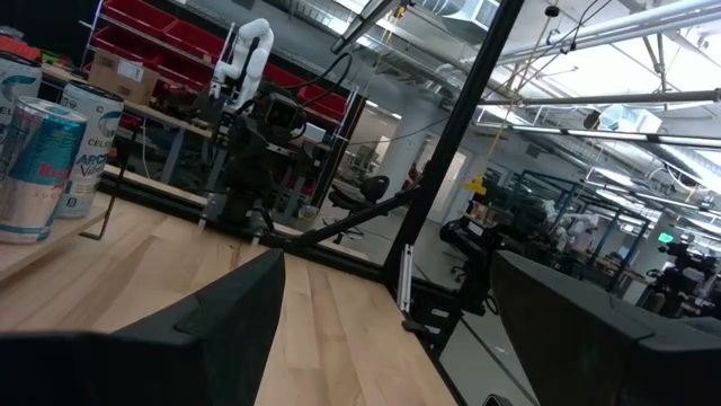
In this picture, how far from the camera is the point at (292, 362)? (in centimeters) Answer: 43.3 centimeters, roughly.
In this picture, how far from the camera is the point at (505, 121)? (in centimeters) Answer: 490.3 centimeters, roughly.
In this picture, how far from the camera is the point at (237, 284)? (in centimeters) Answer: 7.8 centimeters, roughly.
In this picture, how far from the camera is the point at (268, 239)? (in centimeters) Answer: 75.2 centimeters, roughly.
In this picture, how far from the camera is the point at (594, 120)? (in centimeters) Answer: 471.9 centimeters, roughly.
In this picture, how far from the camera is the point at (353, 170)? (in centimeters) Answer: 497.1 centimeters, roughly.
